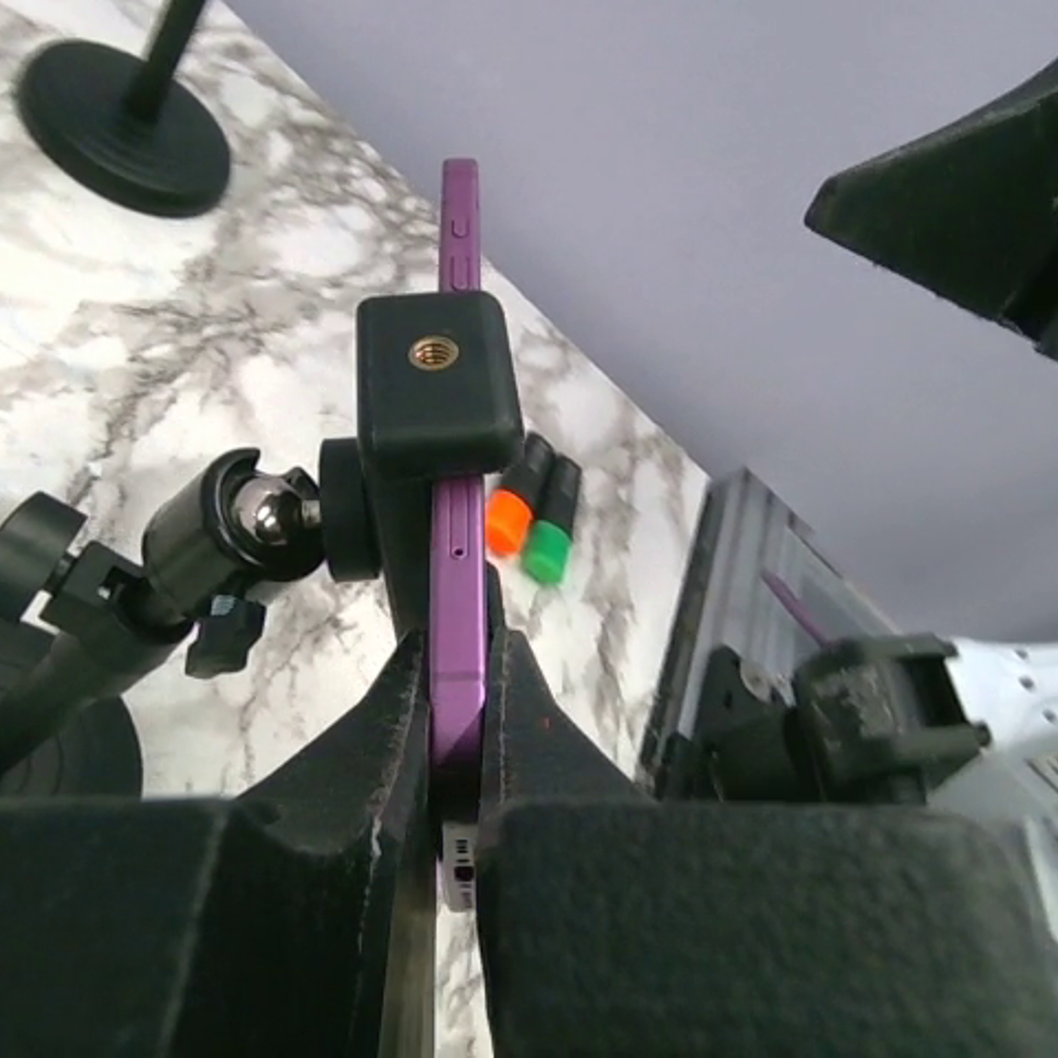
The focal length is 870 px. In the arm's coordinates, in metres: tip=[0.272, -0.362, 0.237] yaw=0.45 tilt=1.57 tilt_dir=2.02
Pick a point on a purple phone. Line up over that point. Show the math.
Purple phone: at (455, 549)
Spot straight below the gripper: (82, 935)
Gap right in the image: about -0.021 m, ignoring height (the point only appears right of the landing spot because of the viewpoint)
Gap up in the image: about -0.003 m
Image right, in the arm's axes = (cos(yaw), sin(yaw)) = (cos(0.45), sin(0.45)) = (0.900, 0.435)
Image up, in the arm's axes = (-sin(yaw), cos(yaw)) = (-0.435, 0.900)
Move = gap right * image right + gap up * image up = -0.021 * (0.900, 0.435) + (-0.003) * (-0.435, 0.900) = (-0.018, -0.012) m
Goal = tip + move = (0.272, -0.362) + (-0.018, -0.012) = (0.254, -0.374) m
Distance to move = sqrt((-0.018)^2 + (-0.012)^2) = 0.022 m
Lined up already (within 0.02 m)? 0.022 >= 0.02, so no
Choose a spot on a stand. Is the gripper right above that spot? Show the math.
Stand: at (113, 115)
Spot straight below the gripper: (82, 935)
Gap right in the image: about -0.113 m, ignoring height (the point only appears right of the landing spot because of the viewpoint)
Gap up in the image: about 0.384 m
Image right, in the arm's axes = (cos(yaw), sin(yaw)) = (cos(0.45), sin(0.45)) = (0.900, 0.435)
Image up, in the arm's axes = (-sin(yaw), cos(yaw)) = (-0.435, 0.900)
Move = gap right * image right + gap up * image up = -0.113 * (0.900, 0.435) + 0.384 * (-0.435, 0.900) = (-0.269, 0.296) m
Goal = tip + move = (0.272, -0.362) + (-0.269, 0.296) = (0.003, -0.066) m
Distance to move = sqrt((-0.269)^2 + 0.296^2) = 0.400 m
Lined up (within 0.02 m)? 0.400 >= 0.02, so no
